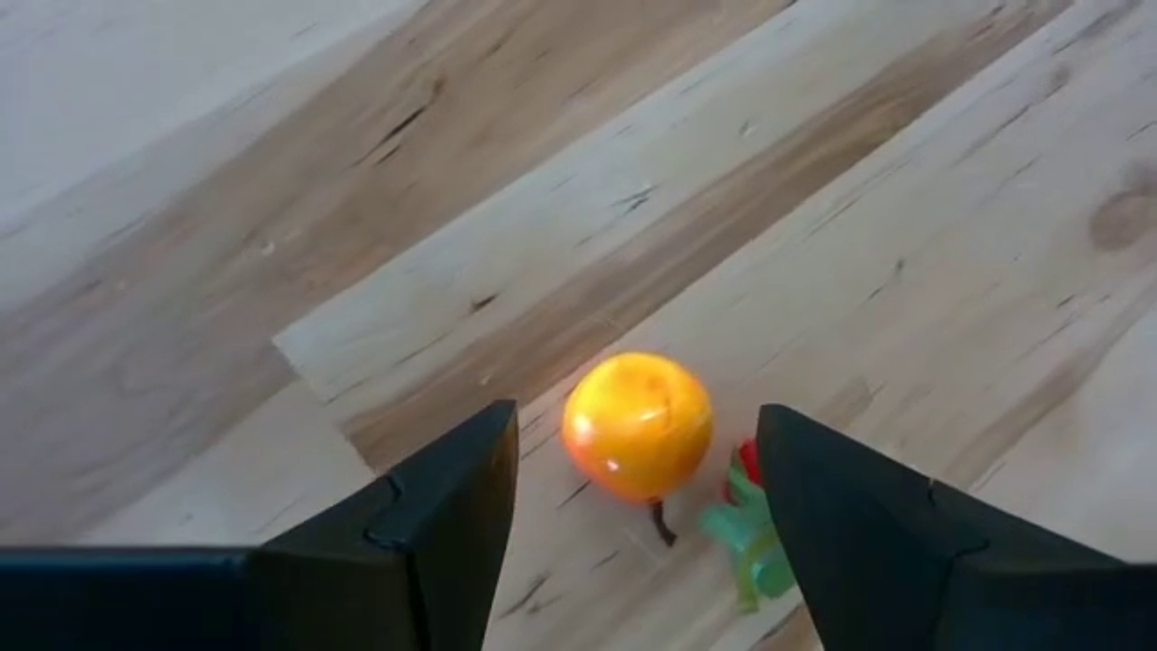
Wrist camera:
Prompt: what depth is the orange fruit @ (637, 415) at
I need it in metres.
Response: 0.116 metres

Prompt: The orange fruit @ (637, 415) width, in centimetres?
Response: 3.0 centimetres

